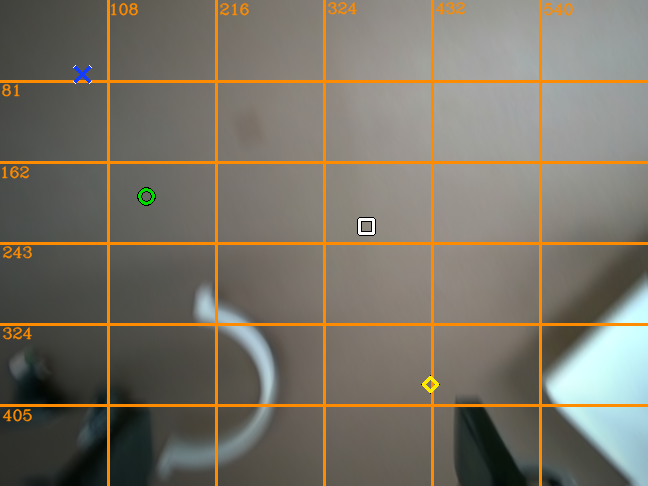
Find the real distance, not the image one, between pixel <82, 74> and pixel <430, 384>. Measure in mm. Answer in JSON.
{"estimate_mm": 469}
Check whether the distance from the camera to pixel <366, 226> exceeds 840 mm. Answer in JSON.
{"estimate": false}
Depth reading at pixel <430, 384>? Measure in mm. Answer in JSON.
{"estimate_mm": 544}
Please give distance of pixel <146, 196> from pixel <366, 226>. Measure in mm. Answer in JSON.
{"estimate_mm": 221}
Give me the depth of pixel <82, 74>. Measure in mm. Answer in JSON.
{"estimate_mm": 498}
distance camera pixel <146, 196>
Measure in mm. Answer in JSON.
{"estimate_mm": 517}
